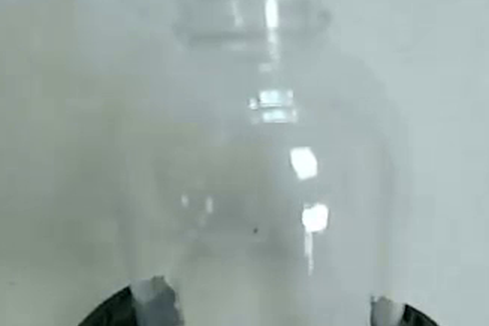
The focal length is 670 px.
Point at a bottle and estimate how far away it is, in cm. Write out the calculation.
Pixel: (257, 228)
Edge pixels: (129, 262), (392, 262)
Size in the image = 392 − 129 = 263 px
True size ≈ 5.7 cm
Depth = focal length × true size ÷ size in the image = 670 × 5.7 ÷ 263 = 14.5 cm
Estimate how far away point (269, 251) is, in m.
0.143
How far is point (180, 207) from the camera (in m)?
0.138
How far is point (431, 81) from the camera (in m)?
0.140
